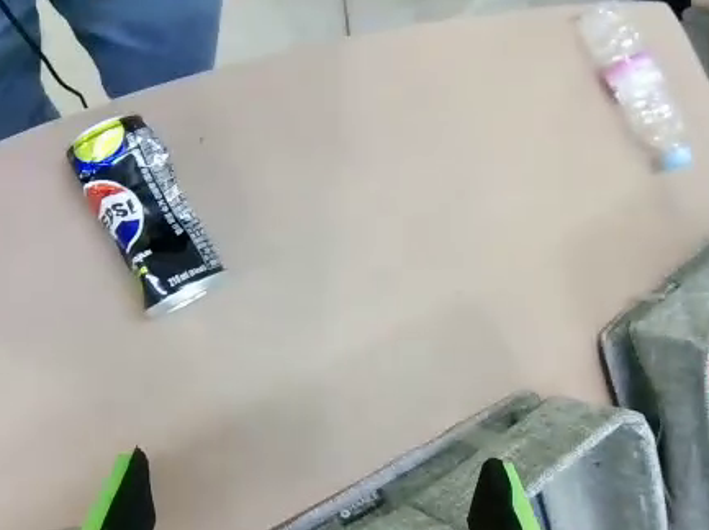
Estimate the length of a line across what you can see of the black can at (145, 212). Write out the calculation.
Real span ≈ 4.6 cm
Opposite edges: (107, 231), (182, 194)
Apparent span = √((182 − 107)² + (231 − 194)²) = 84 px
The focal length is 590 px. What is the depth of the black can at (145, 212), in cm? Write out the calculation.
Depth = focal length × real span / apparent span = 590 × 4.6 / 84 = 32.3 cm
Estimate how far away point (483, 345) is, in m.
0.41
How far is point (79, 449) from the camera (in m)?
0.34
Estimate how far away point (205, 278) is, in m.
0.32
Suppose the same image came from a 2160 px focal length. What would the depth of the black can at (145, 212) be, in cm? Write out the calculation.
Depth = focal length × real span / apparent span = 2160 × 4.6 / 84 = 118.3 cm
